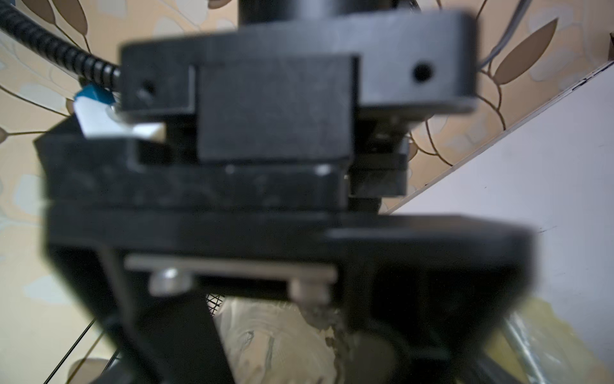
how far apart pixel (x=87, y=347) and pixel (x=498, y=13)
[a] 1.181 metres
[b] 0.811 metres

[b] 0.811 metres

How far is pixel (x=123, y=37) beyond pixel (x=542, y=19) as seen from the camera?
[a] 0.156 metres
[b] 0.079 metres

[b] 0.079 metres

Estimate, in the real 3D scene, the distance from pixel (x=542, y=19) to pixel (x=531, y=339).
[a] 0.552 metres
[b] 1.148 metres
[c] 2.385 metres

[a] 0.552 metres

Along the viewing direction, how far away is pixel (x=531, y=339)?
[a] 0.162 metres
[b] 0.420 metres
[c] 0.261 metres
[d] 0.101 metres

[d] 0.101 metres

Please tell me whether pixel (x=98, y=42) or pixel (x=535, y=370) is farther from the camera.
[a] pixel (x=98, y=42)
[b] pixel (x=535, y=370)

[a] pixel (x=98, y=42)

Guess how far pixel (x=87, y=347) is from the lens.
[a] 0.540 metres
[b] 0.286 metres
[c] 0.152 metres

[b] 0.286 metres

